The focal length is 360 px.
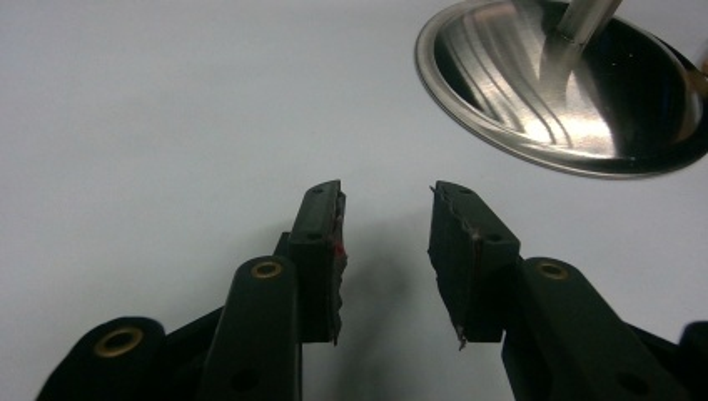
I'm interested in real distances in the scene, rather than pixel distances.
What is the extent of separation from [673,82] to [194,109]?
0.742 ft

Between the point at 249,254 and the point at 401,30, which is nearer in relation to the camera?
the point at 249,254

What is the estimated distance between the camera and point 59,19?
0.200 m

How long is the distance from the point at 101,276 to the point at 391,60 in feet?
0.513

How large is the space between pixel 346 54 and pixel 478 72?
67 millimetres

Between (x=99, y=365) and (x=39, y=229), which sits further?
(x=39, y=229)

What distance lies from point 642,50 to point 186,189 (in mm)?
230

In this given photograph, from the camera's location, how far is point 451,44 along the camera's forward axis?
19.1 centimetres

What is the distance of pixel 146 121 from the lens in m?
0.155

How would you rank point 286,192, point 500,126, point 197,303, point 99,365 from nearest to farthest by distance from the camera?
point 99,365
point 197,303
point 286,192
point 500,126

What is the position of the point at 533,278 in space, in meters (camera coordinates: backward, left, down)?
(-0.065, -0.032, 0.014)

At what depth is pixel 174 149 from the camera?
0.146m

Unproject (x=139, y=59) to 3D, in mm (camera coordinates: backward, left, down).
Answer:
(-181, 108, -71)

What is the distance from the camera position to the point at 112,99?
0.533 feet

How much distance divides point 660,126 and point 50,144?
25.8 cm

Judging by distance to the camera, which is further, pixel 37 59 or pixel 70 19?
pixel 70 19

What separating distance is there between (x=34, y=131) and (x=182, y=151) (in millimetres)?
64

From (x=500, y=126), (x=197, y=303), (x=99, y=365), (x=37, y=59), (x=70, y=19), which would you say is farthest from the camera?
(x=70, y=19)

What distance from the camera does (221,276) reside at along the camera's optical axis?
11.5 cm

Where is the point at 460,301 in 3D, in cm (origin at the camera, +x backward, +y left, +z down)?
(-7.7, -2.2, 2.1)

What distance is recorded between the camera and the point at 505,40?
19.3cm

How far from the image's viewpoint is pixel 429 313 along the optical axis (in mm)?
111

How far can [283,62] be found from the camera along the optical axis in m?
0.183
